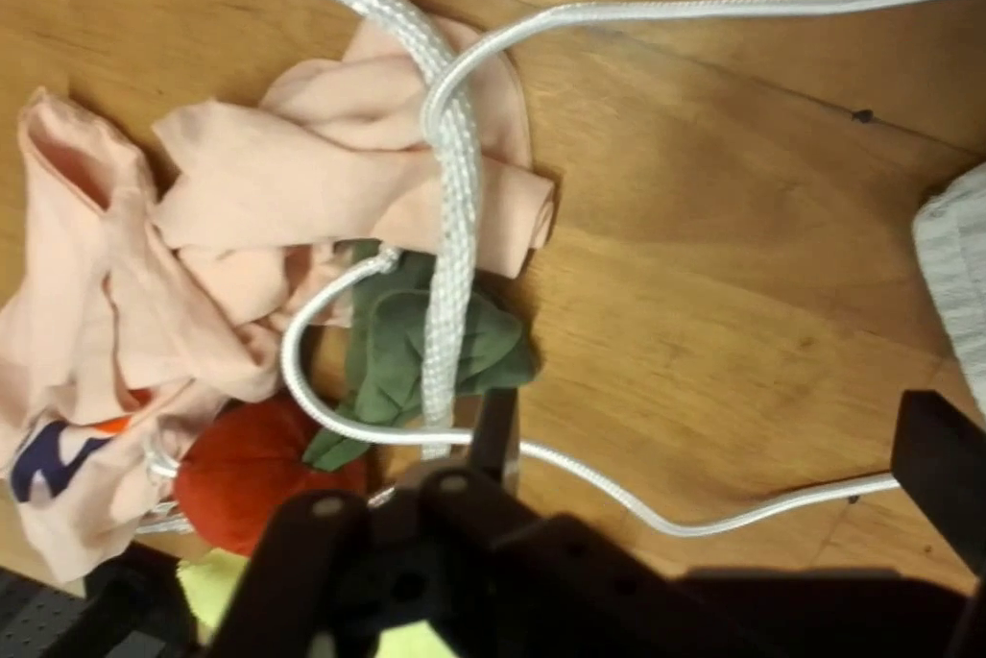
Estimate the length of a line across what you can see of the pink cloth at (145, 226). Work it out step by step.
True size ≈ 14.3 cm
Opposite edges: (28, 104), (276, 362)
Apparent size = √((276 - 28)² + (362 - 104)²) = 358 px
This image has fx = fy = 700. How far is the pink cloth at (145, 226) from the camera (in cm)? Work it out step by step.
Distance = focal length × true size / apparent size = 700 × 14.3 / 358 = 28.0 cm
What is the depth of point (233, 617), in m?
0.085
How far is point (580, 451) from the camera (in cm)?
33.4
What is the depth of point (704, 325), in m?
0.290
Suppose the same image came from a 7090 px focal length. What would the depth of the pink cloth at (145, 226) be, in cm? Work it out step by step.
Distance = focal length × true size / apparent size = 7090 × 14.3 / 358 = 283.2 cm
